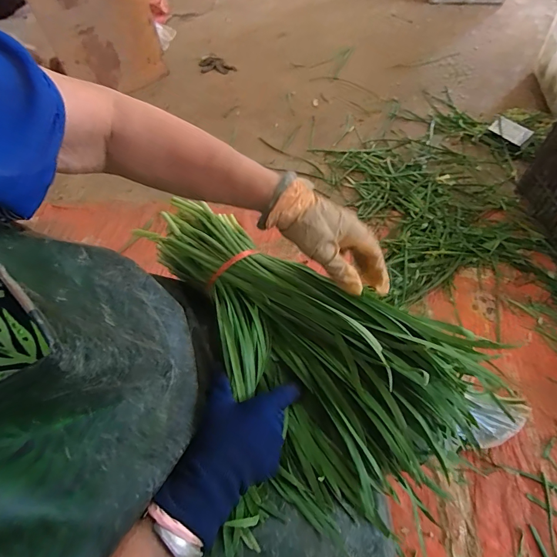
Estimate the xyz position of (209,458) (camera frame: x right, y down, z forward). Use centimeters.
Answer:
(-6.2, 16.1, 32.7)

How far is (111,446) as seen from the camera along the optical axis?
0.921 ft

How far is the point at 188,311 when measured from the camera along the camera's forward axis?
44.2cm

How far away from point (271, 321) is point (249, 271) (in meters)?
0.067

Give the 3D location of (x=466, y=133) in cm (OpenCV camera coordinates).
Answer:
(66.5, -51.4, 129.4)

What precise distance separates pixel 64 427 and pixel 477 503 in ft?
2.381

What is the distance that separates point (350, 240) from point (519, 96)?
154.0 centimetres

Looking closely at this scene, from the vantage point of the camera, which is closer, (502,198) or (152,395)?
(152,395)

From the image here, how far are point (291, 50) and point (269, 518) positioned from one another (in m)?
1.897

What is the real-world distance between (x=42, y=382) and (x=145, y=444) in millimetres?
147

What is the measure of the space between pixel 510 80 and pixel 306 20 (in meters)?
1.099

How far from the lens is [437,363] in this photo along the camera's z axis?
0.375m

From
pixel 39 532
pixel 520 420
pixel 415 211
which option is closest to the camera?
pixel 39 532

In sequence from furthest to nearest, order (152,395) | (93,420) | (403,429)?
1. (403,429)
2. (152,395)
3. (93,420)

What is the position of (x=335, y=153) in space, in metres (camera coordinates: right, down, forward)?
(0.197, -0.429, 1.259)

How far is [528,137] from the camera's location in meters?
1.194

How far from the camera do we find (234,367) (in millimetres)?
390

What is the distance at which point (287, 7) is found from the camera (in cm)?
210.2

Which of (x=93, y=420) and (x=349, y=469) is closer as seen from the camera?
(x=93, y=420)

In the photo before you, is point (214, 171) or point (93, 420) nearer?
point (93, 420)

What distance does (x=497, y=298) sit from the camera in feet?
3.004

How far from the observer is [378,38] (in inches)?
69.76

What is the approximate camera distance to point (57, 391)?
0.208m
